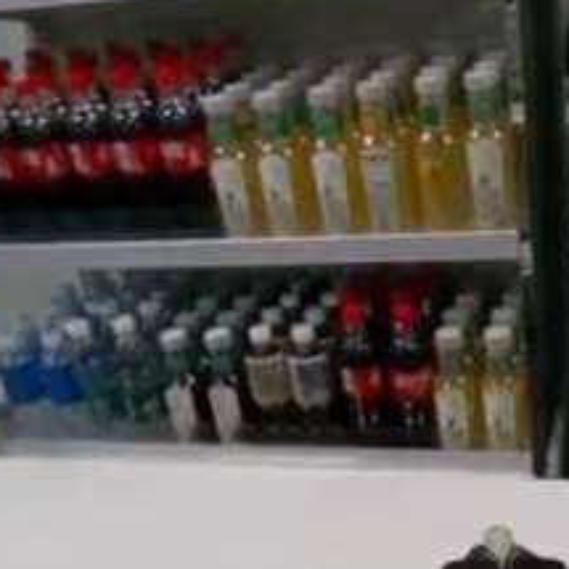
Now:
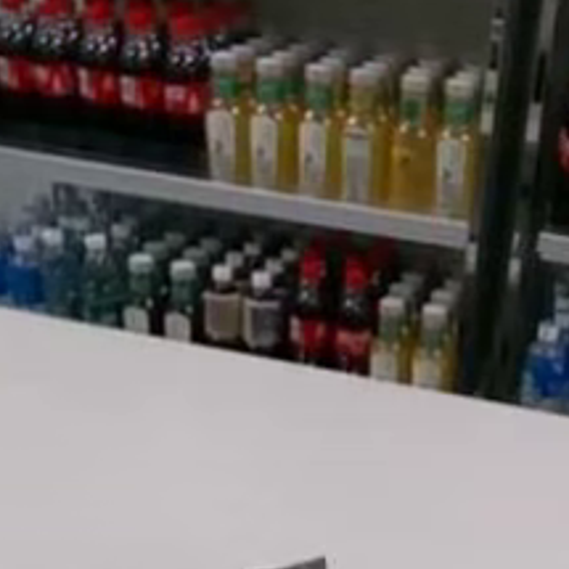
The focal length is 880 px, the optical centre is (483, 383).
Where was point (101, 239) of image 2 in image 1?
[129, 321]
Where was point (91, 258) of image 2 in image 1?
[122, 343]
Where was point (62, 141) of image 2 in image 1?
[69, 226]
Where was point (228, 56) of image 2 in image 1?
[223, 98]
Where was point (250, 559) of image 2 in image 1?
out of view
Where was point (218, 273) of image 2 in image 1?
[256, 335]
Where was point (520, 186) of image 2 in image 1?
[568, 174]
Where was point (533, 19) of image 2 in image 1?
out of view
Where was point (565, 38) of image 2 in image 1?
out of view
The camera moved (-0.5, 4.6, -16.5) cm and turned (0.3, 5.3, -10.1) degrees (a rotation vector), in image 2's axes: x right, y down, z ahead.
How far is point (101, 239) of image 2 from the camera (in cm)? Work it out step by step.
Same point in image 1: (129, 321)
Lens distortion: small
With the camera's turn undone = (129, 321) rotated by (-0.3, -5.3, 10.1) degrees = (48, 252)
Disparity in x = 48 - 101 = -53 px
Pixels from centre = 48 - 483 = -435 px
Depth = (focal length * move right - pixels from centre * move ahead) / disparity = (880 * (-0.5) - (-435) * (-16.5)) / (-53) = (-440 - 7177.5) / (-53) = -7617.5 / (-53) = 143.7 cm
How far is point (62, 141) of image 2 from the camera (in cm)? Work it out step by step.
Same point in image 1: (69, 226)
Lens distortion: small
With the camera's turn undone = (69, 226) rotated by (-0.3, -5.3, 10.1) degrees = (2, 142)
Disparity in x = 2 - 62 = -60 px
Pixels from centre = 2 - 483 = -481 px
Depth = (focal length * move right - pixels from centre * move ahead) / disparity = (880 * (-0.5) - (-481) * (-16.5)) / (-60) = (-440 - 7936.5) / (-60) = -8376.5 / (-60) = 139.6 cm
